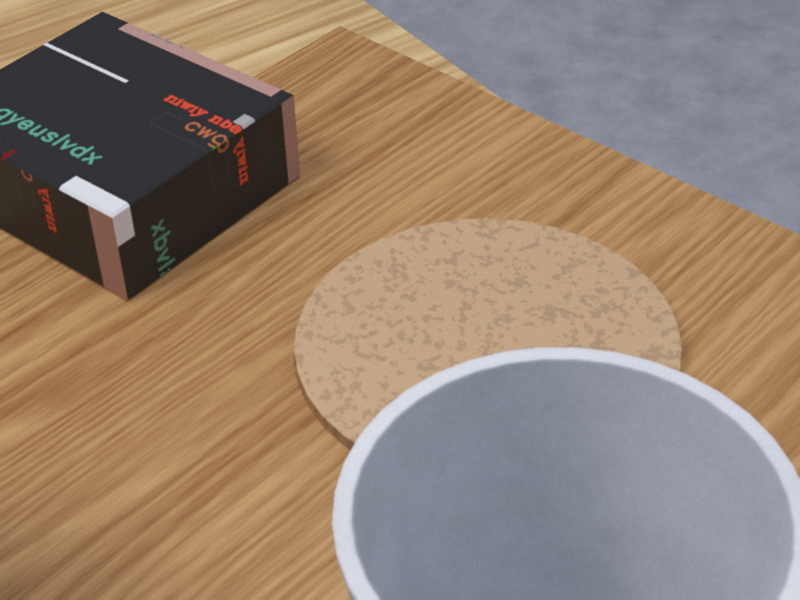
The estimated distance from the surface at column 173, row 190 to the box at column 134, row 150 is 1.8 centimeters.
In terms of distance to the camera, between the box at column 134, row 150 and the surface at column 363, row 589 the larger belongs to the box at column 134, row 150.
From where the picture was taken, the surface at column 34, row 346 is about 40.9 centimeters away.
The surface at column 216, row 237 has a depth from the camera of 44.3 centimeters.
